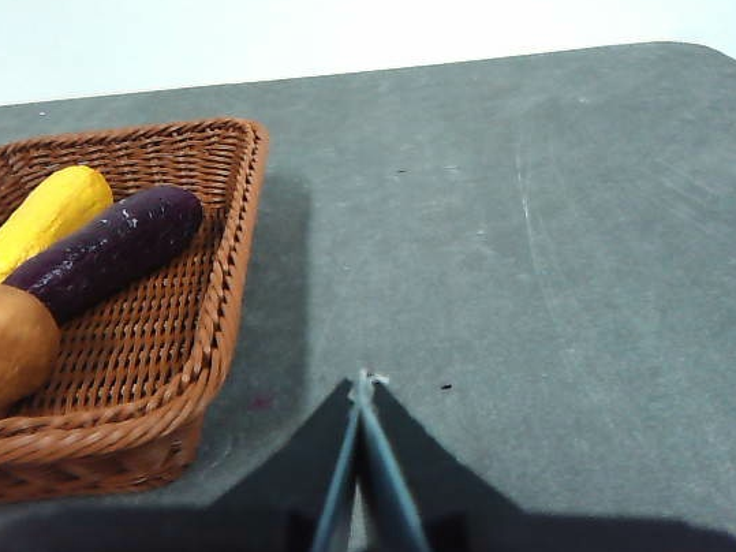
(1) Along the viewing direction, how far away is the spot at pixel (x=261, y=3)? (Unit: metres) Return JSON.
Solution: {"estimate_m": 0.656}
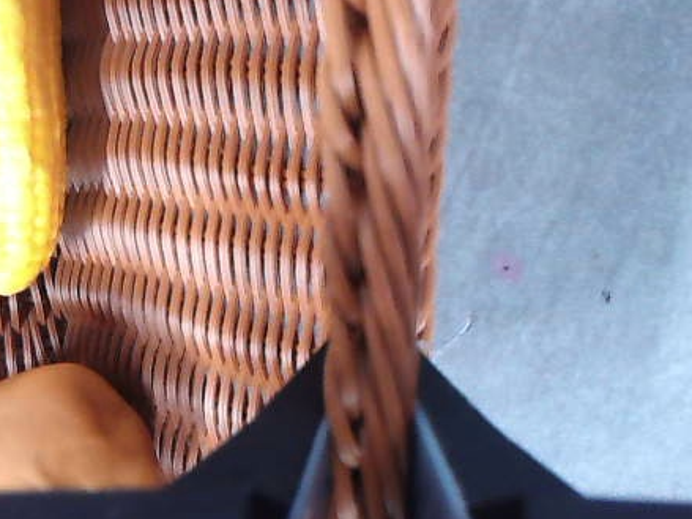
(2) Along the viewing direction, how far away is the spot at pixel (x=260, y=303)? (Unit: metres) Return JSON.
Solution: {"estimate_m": 0.186}
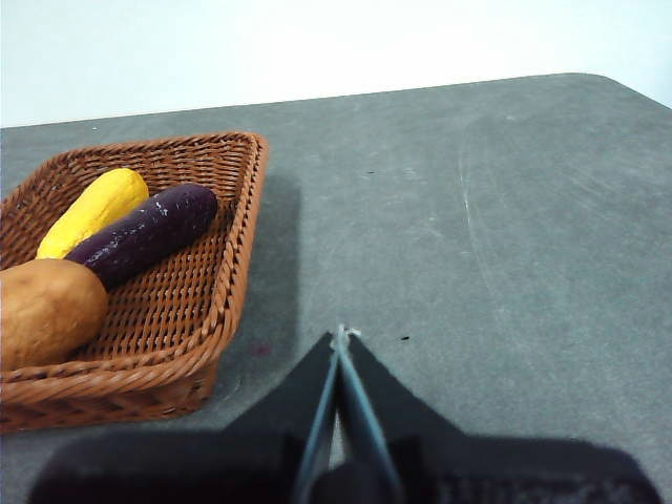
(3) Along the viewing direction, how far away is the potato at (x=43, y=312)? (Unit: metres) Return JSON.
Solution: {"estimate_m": 0.246}
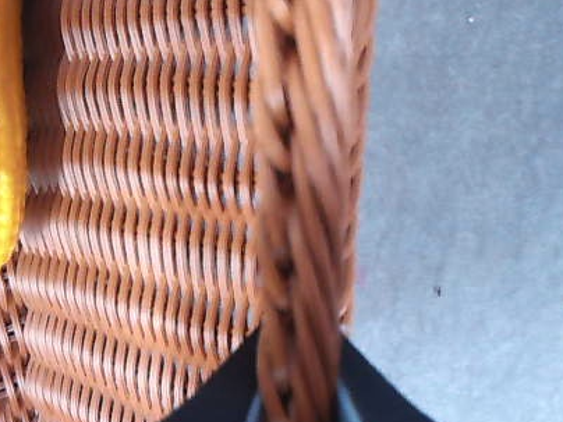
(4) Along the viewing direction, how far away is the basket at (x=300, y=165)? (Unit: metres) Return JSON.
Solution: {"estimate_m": 0.093}
